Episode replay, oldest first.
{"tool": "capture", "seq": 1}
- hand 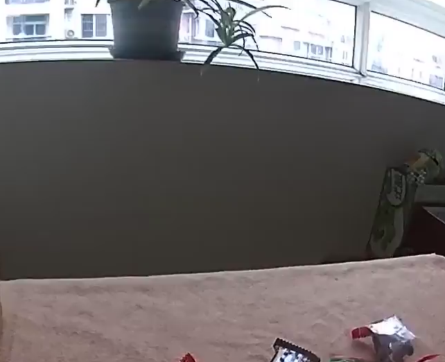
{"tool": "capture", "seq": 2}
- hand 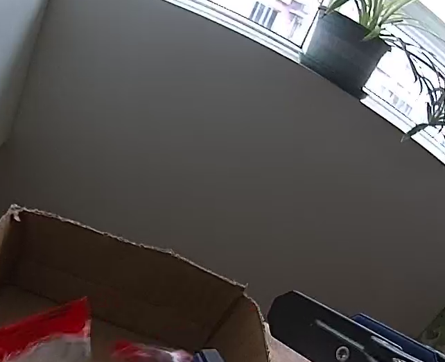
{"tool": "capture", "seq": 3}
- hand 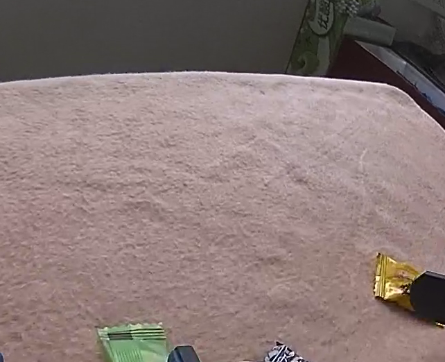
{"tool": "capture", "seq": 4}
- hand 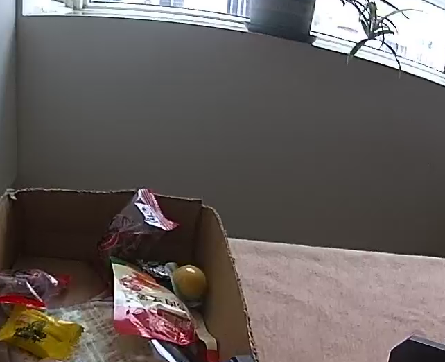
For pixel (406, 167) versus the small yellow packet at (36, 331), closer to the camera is the small yellow packet at (36, 331).
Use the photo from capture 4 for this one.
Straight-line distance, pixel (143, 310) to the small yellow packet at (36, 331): 5.9 centimetres.
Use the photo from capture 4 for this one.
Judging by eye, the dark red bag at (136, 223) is 30.0 centimetres from the camera.
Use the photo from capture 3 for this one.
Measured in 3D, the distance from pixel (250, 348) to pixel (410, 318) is 9.7 centimetres.
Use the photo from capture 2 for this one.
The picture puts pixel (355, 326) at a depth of 13.6 centimetres.
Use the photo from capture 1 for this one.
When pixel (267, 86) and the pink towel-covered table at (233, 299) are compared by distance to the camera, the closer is the pink towel-covered table at (233, 299).
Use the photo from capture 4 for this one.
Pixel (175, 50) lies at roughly 74.1 centimetres from the camera.
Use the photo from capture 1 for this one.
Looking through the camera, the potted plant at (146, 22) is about 73.6 centimetres away.
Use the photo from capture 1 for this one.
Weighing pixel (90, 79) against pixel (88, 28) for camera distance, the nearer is pixel (90, 79).
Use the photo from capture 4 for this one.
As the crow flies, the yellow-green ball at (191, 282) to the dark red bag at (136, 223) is 5.8 centimetres.
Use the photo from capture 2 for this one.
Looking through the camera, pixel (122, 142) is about 70.3 centimetres away.
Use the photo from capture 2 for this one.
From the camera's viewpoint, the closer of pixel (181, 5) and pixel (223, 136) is pixel (181, 5).
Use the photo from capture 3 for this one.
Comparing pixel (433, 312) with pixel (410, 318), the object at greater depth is pixel (410, 318).
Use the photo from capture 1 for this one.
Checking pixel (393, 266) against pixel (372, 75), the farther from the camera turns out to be pixel (372, 75).
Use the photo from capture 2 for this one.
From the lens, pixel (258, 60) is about 67.8 centimetres away.
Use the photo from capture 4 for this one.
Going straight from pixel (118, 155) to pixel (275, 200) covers 33.2 centimetres.
